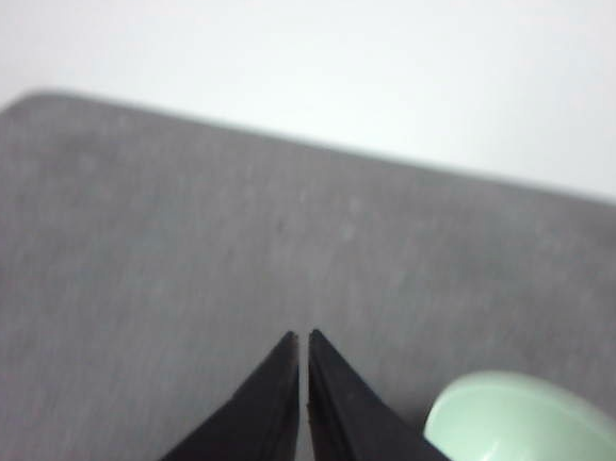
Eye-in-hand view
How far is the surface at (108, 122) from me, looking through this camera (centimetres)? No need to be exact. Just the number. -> 63
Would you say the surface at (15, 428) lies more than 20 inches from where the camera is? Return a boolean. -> false
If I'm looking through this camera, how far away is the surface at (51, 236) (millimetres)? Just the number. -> 396
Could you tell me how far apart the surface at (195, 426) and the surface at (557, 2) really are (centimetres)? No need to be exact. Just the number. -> 70
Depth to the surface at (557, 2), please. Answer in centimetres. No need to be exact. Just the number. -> 66
